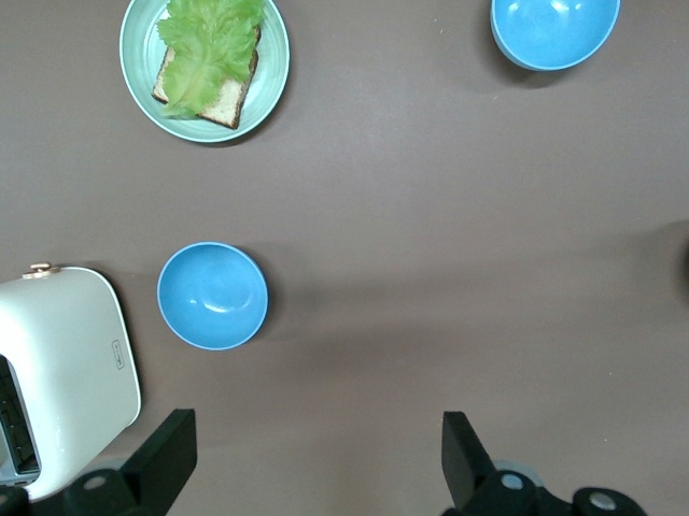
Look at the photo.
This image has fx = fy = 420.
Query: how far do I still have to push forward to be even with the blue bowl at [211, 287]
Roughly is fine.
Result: Roughly 38 centimetres
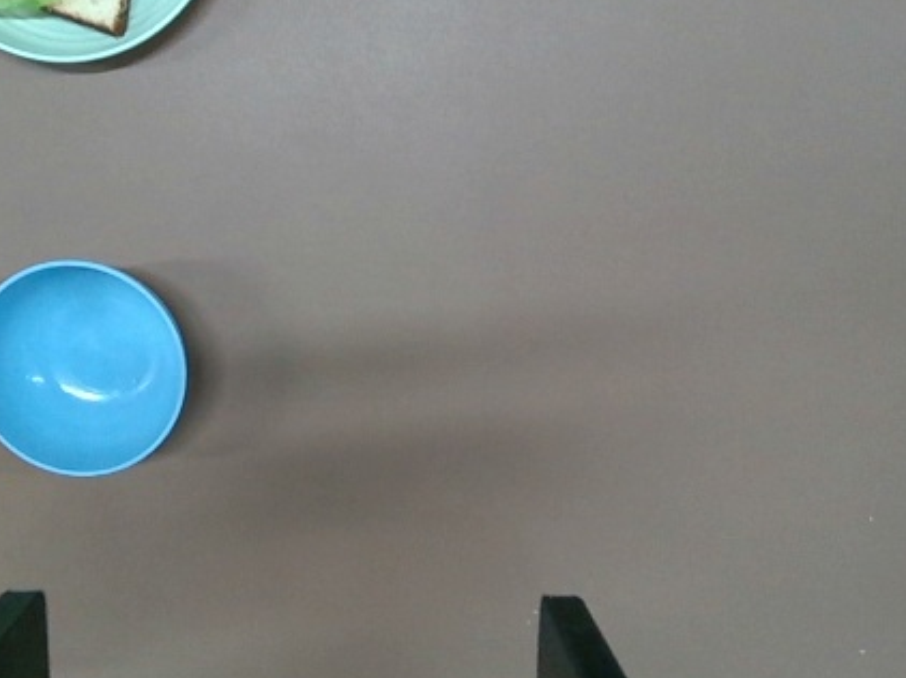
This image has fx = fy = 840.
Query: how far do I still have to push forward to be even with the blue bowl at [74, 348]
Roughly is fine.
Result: Roughly 38 centimetres
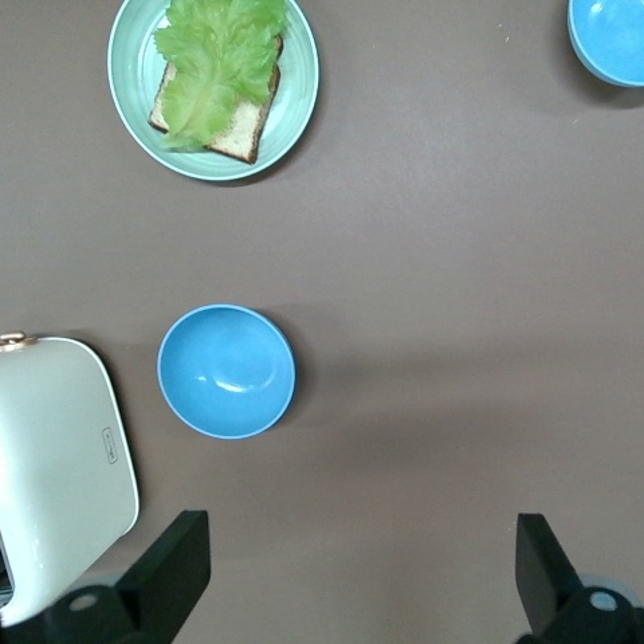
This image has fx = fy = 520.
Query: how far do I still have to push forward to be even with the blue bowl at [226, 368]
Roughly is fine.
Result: Roughly 38 centimetres
